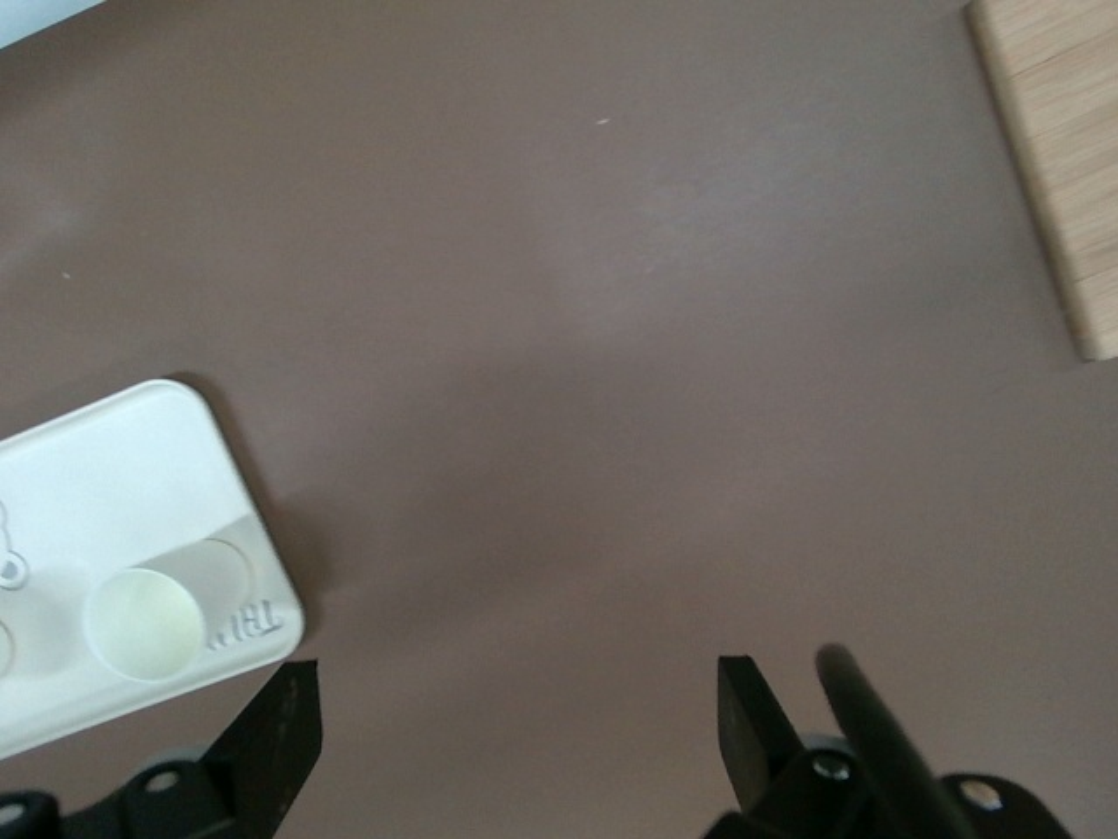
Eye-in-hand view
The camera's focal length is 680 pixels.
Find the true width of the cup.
about 0.069 m

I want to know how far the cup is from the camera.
about 0.437 m

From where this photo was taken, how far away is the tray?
about 0.485 m

